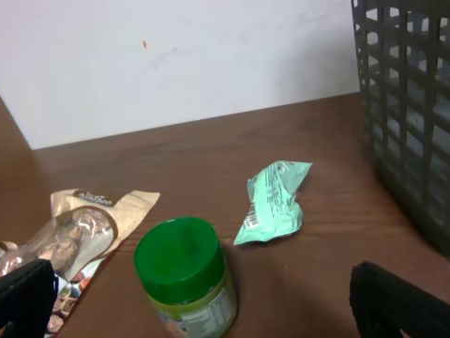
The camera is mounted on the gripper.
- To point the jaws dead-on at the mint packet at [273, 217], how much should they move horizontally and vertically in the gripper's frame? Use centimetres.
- Right: 6.9 cm, then down: 9.8 cm.
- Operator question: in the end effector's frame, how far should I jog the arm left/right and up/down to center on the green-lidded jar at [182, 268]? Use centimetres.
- Left: 1.3 cm, then down: 8.3 cm.
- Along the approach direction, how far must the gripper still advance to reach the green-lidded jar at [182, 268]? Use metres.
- About 0.090 m.
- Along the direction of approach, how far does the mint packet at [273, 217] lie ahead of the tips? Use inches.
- About 6.8 in.
